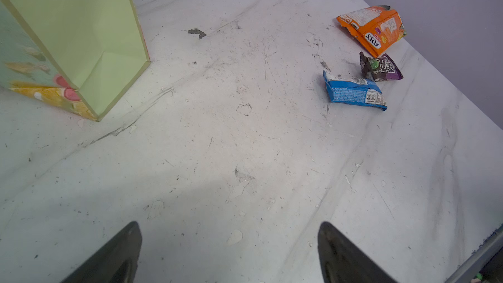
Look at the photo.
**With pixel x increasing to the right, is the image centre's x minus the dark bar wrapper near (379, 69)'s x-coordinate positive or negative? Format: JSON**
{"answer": "negative"}

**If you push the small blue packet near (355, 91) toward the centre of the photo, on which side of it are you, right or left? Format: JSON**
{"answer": "right"}

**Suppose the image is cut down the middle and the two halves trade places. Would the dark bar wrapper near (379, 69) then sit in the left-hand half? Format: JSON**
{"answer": "yes"}

